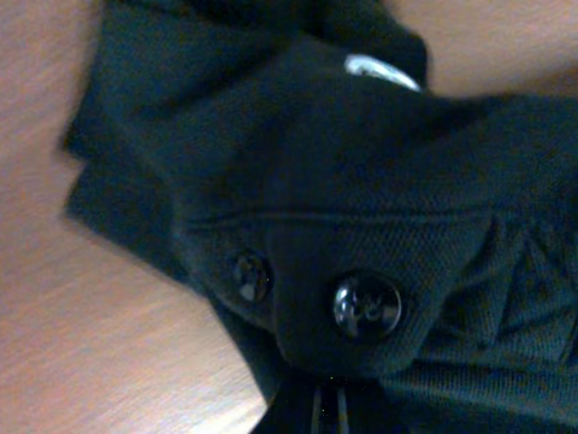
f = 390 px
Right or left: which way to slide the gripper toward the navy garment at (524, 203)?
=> right
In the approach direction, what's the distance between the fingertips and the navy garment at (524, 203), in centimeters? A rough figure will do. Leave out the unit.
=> 4
